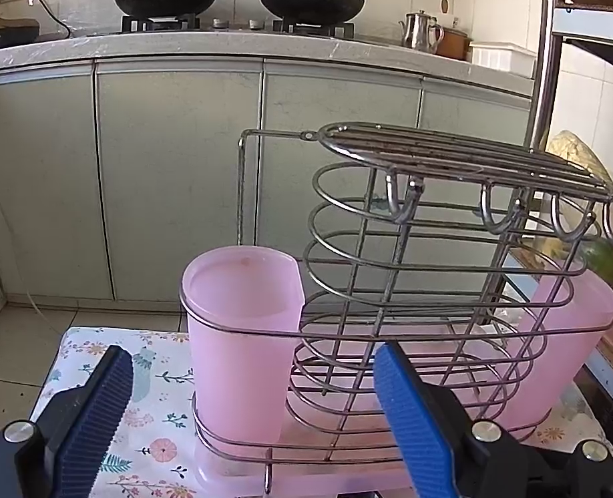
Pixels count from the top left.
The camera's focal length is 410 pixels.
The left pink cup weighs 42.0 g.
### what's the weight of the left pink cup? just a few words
42.0 g

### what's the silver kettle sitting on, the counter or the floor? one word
counter

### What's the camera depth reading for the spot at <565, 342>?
8.5 inches

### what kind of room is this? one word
kitchen

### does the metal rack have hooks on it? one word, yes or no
yes

